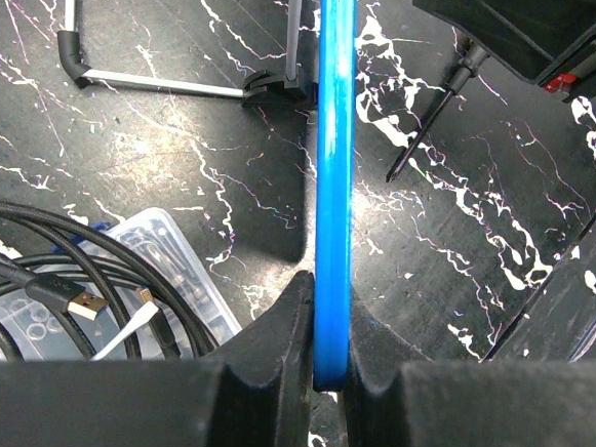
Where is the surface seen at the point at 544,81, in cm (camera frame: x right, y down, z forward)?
(12.7, -7.3, 21.9)

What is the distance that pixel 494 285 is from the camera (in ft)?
1.111

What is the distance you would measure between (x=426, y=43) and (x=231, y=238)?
19.9 cm

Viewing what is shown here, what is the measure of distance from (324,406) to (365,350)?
0.242 metres

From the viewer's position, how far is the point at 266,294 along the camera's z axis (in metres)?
0.291

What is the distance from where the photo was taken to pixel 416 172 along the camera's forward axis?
0.319 m

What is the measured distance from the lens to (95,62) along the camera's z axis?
0.263 metres

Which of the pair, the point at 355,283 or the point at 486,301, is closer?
the point at 355,283

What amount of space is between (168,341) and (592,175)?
0.363m

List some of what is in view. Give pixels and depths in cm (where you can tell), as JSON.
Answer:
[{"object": "clear plastic tray", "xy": [171, 252]}, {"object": "marker", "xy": [426, 121], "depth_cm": 31.9}]

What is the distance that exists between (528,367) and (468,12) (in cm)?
23.2

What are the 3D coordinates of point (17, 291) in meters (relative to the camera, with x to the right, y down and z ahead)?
(-0.151, 0.037, 0.248)

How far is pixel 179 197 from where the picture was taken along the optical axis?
27.6cm

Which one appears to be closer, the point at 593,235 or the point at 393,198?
the point at 393,198

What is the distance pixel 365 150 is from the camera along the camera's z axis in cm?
30.8

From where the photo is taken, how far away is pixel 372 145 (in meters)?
0.310

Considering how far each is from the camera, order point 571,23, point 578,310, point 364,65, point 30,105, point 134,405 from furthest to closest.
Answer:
point 578,310, point 364,65, point 30,105, point 571,23, point 134,405

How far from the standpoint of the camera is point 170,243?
25.5cm
